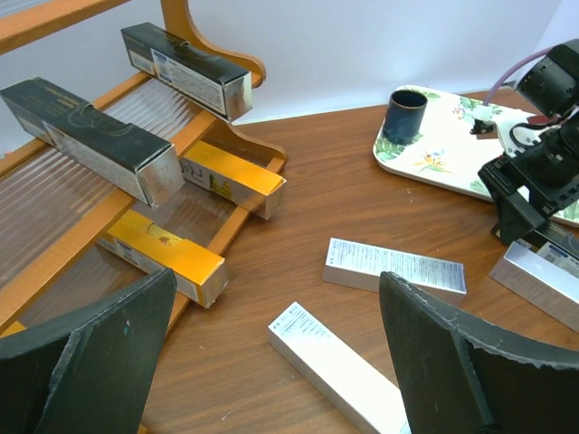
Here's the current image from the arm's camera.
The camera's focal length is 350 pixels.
(1) Is the silver carton at 335,363 leftward or rightward of the gripper?
Solution: right
(2) What is the forward (approach-axis) distance from the jaw tips to the silver carton at 335,363, in centimeters?
Solution: 4.6 cm
